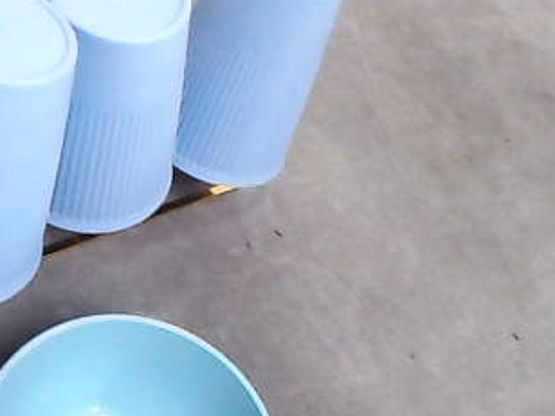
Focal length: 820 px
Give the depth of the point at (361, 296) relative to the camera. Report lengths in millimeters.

479 millimeters

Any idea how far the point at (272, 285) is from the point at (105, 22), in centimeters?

20.0 centimeters

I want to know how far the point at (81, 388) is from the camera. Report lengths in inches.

13.2 inches

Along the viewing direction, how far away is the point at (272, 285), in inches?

17.9 inches

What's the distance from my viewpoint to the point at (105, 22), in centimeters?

29.8 centimeters

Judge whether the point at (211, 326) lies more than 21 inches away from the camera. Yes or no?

No

